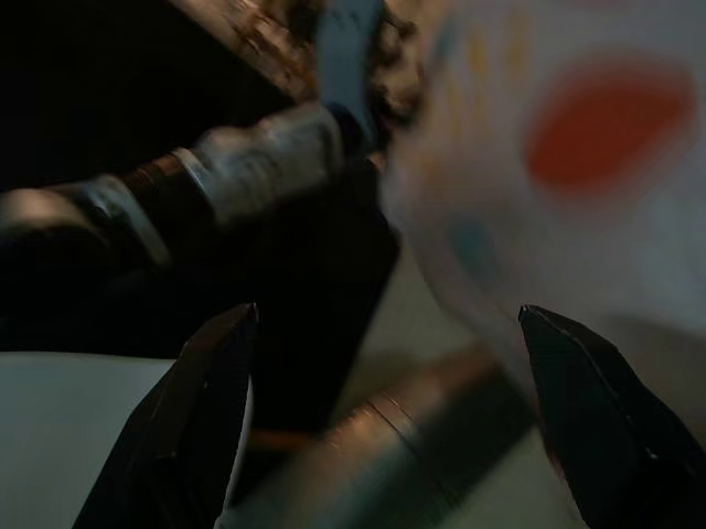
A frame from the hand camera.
The distance from the camera to the point at (338, 121) is 290 mm.
The point at (382, 440) has a depth from the camera of 296 mm.
From the point at (362, 462) to the point at (109, 484) it is 249 mm.
